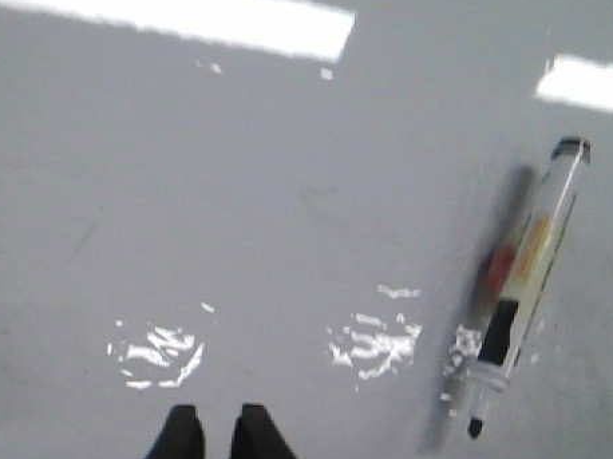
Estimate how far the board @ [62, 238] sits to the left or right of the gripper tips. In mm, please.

Left 52 millimeters.

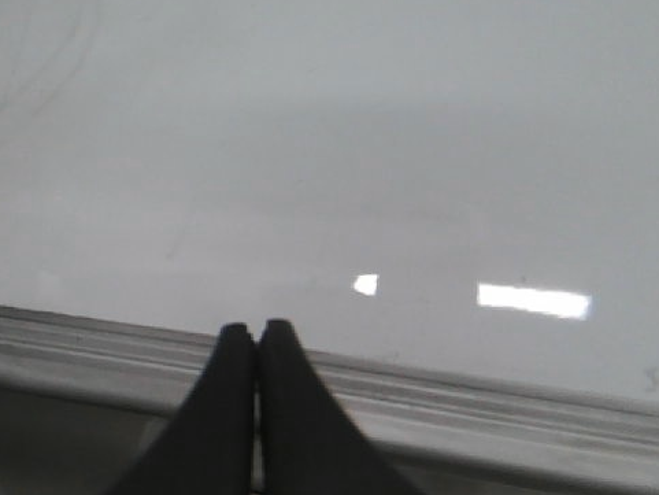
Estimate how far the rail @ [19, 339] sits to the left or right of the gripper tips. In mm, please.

Left 60 millimeters.

